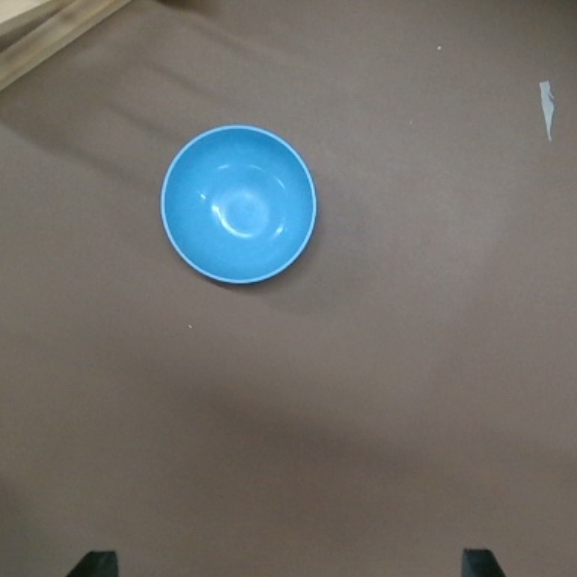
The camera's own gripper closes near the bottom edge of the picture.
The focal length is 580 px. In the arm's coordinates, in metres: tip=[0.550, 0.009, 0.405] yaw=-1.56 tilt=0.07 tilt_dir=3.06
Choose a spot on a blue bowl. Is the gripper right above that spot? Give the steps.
Blue bowl: at (239, 200)
Where the gripper would land: (320, 338)
Error right in the image ≈ -0.073 m
Error up in the image ≈ 0.133 m
Image right, in the arm's axes = (cos(yaw), sin(yaw)) = (cos(-1.56), sin(-1.56)) = (0.011, -1.000)
Image up, in the arm's axes = (-sin(yaw), cos(yaw)) = (1.000, 0.011)
Move = error right · image right + error up · image up = -0.073 · (0.011, -1.000) + 0.133 · (1.000, 0.011) = (0.132, 0.074) m
Target = tip + move = (0.550, 0.009) + (0.132, 0.074) = (0.682, 0.083) m
Length of the move = √(0.132² + 0.074²) = 0.151 m
Lined up (within 0.02 m)? 0.151 ≥ 0.02, so no
